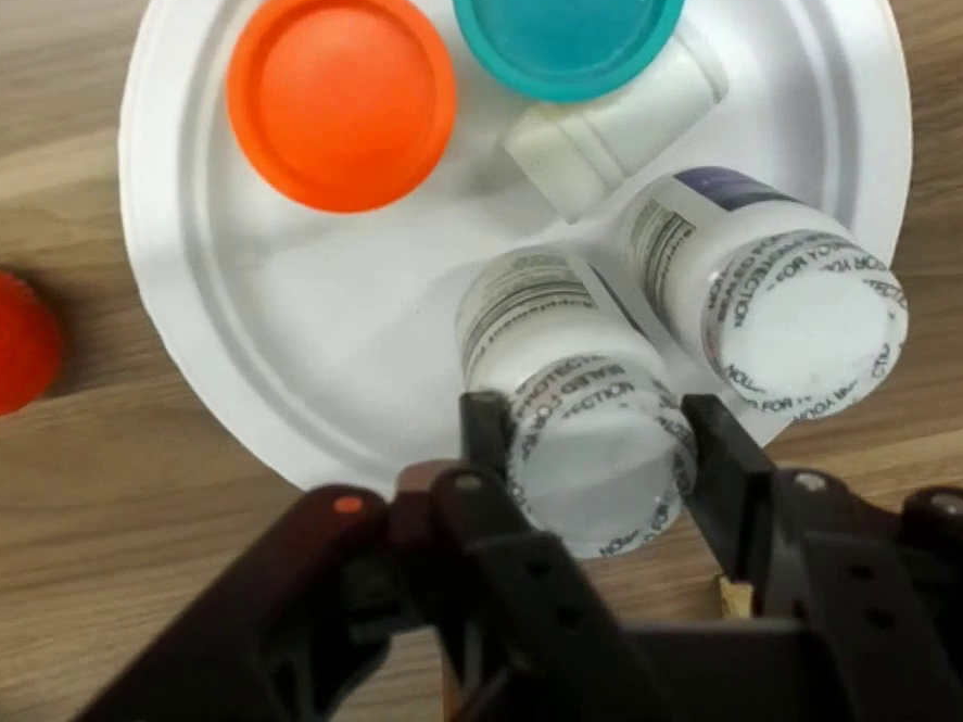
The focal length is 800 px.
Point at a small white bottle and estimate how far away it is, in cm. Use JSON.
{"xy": [618, 135], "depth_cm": 20.1}
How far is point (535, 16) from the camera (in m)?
0.173
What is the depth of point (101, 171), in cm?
23.4
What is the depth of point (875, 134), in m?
0.221
